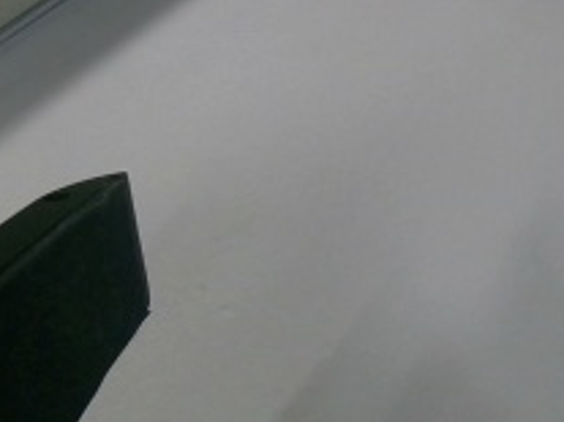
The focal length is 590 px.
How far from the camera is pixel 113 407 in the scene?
0.488ft

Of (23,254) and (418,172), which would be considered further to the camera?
(418,172)

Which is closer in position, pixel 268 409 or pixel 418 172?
pixel 268 409

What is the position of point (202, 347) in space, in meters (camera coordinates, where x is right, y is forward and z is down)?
(-0.019, 0.152, 0.034)

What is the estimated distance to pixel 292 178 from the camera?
0.174 metres

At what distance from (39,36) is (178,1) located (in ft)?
0.171

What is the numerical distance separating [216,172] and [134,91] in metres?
0.049

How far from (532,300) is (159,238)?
0.102 metres

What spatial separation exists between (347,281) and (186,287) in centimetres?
4.3

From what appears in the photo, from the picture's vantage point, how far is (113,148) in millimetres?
195

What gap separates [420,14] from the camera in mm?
200

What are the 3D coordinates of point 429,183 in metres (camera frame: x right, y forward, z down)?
(0.042, 0.163, -0.008)

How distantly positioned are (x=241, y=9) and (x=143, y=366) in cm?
13.2

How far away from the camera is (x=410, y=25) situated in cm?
19.9

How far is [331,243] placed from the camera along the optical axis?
6.28 inches

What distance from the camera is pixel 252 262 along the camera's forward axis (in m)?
0.162

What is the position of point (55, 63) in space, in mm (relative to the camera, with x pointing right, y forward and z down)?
(-78, 223, -52)

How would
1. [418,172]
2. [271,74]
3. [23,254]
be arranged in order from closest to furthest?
[23,254]
[418,172]
[271,74]

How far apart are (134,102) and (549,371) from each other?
0.497 feet

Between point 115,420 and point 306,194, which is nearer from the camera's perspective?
point 115,420

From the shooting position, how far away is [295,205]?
16.9 centimetres

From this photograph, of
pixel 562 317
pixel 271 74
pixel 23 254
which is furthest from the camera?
pixel 271 74

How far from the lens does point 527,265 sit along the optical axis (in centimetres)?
14.3
